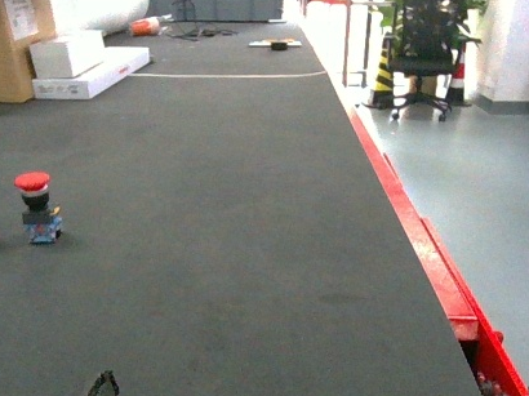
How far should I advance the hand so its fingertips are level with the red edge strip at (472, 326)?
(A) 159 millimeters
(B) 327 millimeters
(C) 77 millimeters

B

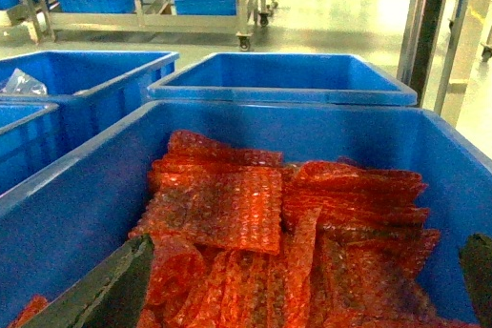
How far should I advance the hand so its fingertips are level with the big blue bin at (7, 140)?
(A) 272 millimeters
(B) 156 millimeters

A

